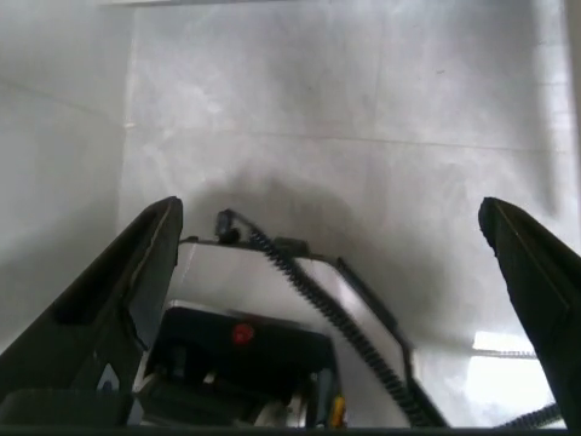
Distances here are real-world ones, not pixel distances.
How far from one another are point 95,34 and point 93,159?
24.0 centimetres

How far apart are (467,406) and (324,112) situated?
0.594 metres

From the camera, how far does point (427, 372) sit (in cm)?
70.3

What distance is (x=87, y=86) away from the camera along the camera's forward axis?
30.83 inches

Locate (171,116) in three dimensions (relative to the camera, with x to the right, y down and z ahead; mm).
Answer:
(-253, -215, 853)

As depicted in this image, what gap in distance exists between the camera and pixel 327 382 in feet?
1.627

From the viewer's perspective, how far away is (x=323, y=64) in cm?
74.4

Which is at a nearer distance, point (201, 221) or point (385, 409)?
point (385, 409)

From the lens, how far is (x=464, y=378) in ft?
2.263

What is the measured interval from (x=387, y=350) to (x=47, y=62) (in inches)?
28.56

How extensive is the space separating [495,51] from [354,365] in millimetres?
557

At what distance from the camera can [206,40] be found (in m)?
0.815

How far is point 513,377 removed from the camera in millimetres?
666

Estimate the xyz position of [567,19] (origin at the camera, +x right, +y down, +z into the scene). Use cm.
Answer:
(37.7, -27.0, 52.2)

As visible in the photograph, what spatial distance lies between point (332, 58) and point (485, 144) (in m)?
0.317

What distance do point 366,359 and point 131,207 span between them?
630 mm

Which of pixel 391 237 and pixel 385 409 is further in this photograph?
pixel 391 237

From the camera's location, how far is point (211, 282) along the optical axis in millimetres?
558

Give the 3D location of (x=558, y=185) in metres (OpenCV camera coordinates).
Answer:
(0.438, -0.052, 0.627)

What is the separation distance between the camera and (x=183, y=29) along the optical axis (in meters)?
0.829
